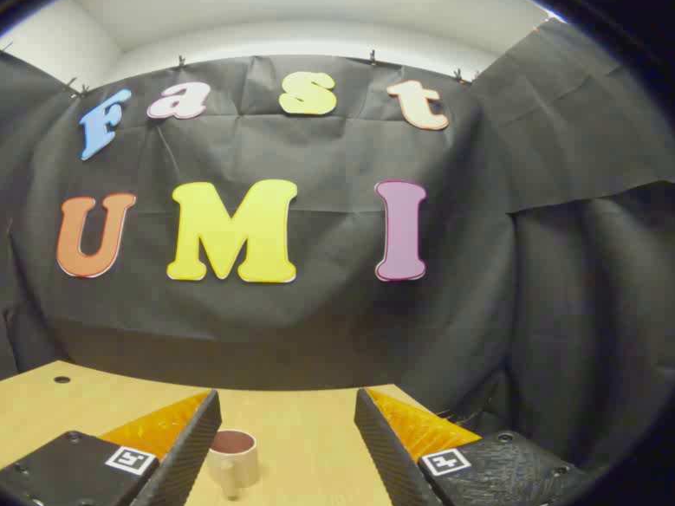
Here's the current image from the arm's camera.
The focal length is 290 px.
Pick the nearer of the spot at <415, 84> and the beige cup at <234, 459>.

beige cup at <234, 459>

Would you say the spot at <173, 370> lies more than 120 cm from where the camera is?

no

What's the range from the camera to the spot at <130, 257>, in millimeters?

609

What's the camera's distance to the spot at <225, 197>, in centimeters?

71.7

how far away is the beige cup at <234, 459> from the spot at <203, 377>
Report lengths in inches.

17.7

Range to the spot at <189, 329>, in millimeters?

620

